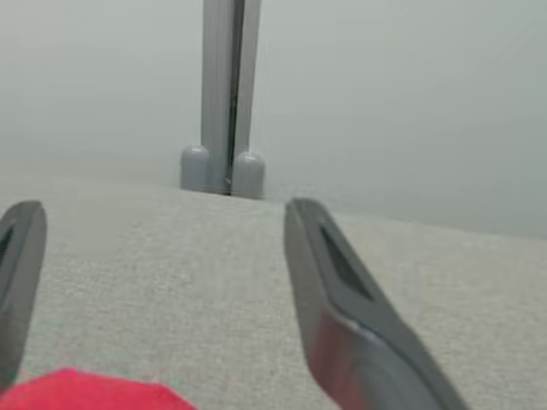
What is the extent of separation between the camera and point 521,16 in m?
0.67

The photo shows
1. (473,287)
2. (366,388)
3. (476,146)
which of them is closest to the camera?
(366,388)

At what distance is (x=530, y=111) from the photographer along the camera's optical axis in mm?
729

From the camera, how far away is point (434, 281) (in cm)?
39.4

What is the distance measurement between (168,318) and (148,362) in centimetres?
3.5

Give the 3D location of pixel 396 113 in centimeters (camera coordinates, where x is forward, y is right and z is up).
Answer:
(74.5, 14.2, 11.0)

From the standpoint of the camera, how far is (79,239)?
37.8 cm

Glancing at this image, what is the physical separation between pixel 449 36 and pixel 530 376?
0.45 meters

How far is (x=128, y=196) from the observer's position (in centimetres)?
44.3

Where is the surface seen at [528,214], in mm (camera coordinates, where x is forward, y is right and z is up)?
(800, 304, -10)

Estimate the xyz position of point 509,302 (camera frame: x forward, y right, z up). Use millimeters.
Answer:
(388, 136, -57)

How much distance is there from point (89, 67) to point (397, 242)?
50.2 centimetres

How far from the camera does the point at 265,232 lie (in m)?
0.42

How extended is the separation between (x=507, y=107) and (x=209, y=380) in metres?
0.56

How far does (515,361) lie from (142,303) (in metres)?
0.20

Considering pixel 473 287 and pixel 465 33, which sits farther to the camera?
pixel 465 33

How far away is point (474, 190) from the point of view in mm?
791

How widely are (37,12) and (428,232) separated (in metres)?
0.56

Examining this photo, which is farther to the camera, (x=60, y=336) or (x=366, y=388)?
(x=60, y=336)

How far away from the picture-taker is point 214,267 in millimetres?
371

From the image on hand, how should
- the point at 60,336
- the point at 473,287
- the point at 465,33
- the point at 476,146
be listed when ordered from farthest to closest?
1. the point at 476,146
2. the point at 465,33
3. the point at 473,287
4. the point at 60,336

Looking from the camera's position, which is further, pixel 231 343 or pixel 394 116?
pixel 394 116

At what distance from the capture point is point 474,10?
0.67m
